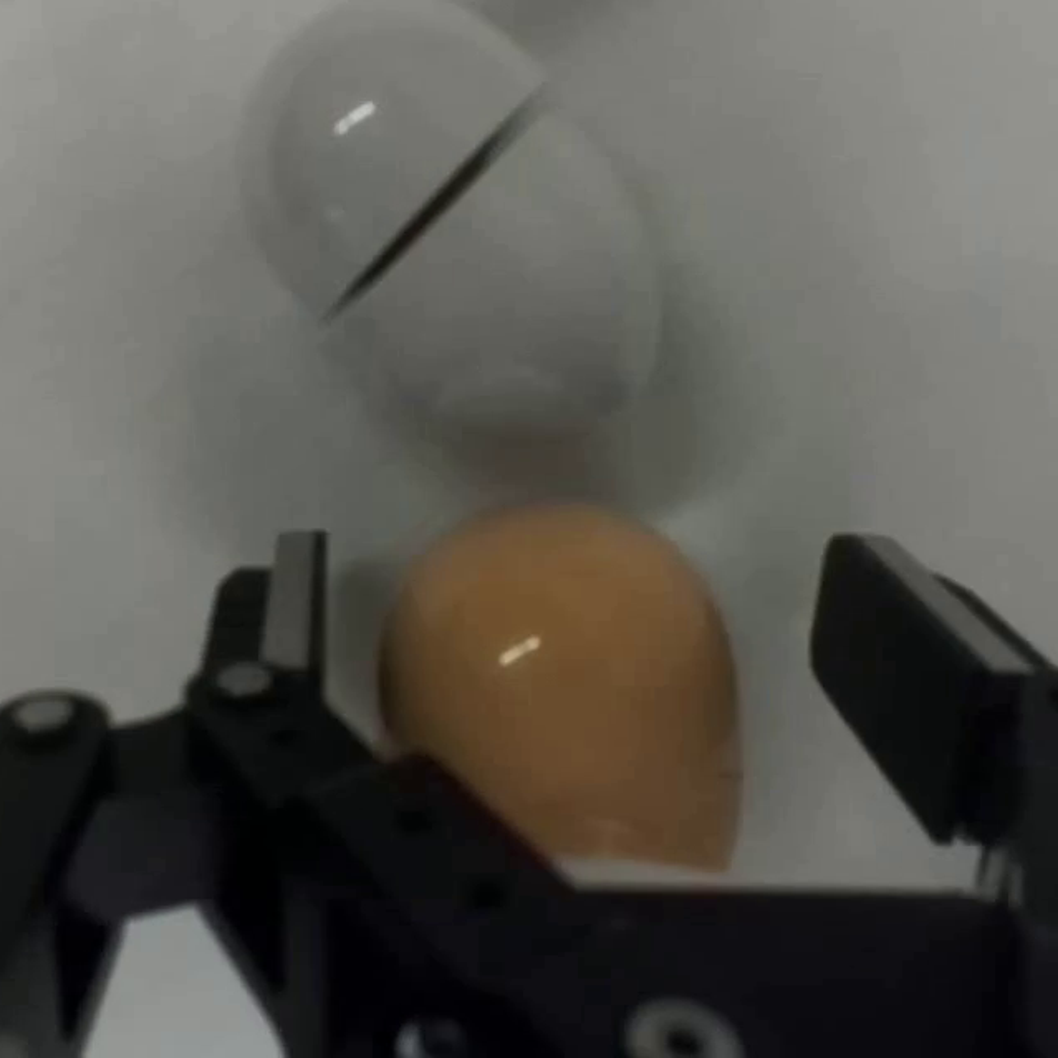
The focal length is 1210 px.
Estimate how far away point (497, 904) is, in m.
0.09
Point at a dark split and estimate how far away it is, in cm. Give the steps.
Location: (429, 216)
Opposite edges: (325, 320), (537, 101)
Apparent span = √((537 − 325)² + (320 − 101)²) = 305 px
Real span ≈ 3.4 cm
Depth = focal length × real span / apparent span = 1210 × 3.4 / 305 = 13.5 cm
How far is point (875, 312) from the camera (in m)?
0.17
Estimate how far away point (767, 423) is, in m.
0.17
